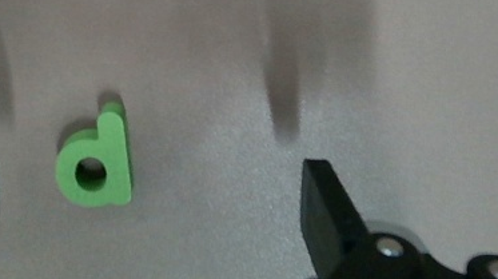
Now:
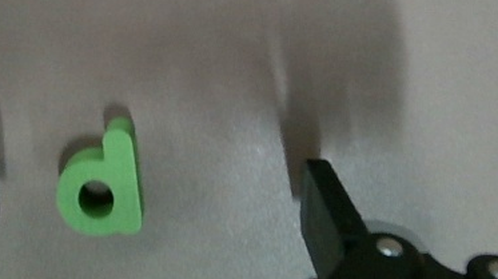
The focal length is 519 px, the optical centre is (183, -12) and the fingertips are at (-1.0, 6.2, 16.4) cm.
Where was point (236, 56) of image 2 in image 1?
[217, 47]
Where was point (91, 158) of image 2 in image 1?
[86, 138]
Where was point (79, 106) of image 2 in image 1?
[76, 91]
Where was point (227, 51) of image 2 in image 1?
[209, 43]
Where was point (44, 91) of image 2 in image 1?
[45, 78]
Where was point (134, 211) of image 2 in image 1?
[124, 185]
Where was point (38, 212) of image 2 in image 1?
[39, 186]
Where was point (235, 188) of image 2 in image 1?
[214, 165]
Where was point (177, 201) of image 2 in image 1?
[163, 177]
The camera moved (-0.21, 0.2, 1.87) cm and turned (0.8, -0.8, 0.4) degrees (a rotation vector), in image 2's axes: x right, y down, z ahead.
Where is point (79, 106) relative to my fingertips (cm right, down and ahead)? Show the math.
In image 1: (76, 91)
Lens distortion: small
Corrected for the turn = (76, 91) rotated by (-0.8, 0.8, -0.4) degrees = (84, 99)
Disparity in y = 99 - 106 = -7 px, too small to triangulate
Depth: about 15.2 cm
Right of the camera = (x - centre x) * depth / focal length = (79 - 183) * 15.2 / 519 = -3.0 cm
Down from the camera = (y - centre y) * depth / focal length = (106 - (-12)) * 15.2 / 519 = 3.5 cm
Offset = (right, down, depth) - fingertips = (-3.0, 3.5, 15.2) - (-1.0, 6.2, 16.4) = (-2.0, -2.7, -1.2) cm
Would closing now pinch that exact spot? no
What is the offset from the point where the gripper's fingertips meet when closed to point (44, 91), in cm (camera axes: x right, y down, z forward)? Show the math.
In image 1: (45, 78)
Lens distortion: small
Corrected for the turn = (45, 78) rotated by (-0.8, 0.8, -0.4) degrees = (53, 86)
Disparity in x = 53 - 44 = 9 px, too small to triangulate
Depth: about 15.2 cm
Right of the camera = (x - centre x) * depth / focal length = (44 - 183) * 15.2 / 519 = -4.1 cm
Down from the camera = (y - centre y) * depth / focal length = (91 - (-12)) * 15.2 / 519 = 3.0 cm
Offset = (right, down, depth) - fingertips = (-4.1, 3.0, 15.2) - (-1.0, 6.2, 16.4) = (-3.1, -3.2, -1.2) cm
Would closing now pinch that exact spot? no
